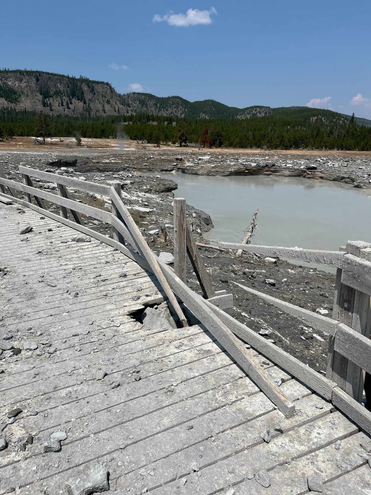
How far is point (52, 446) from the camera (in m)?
2.225
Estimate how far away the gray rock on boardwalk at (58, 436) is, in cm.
233.0
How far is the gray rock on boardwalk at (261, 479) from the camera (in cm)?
203.1
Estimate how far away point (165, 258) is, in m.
6.445
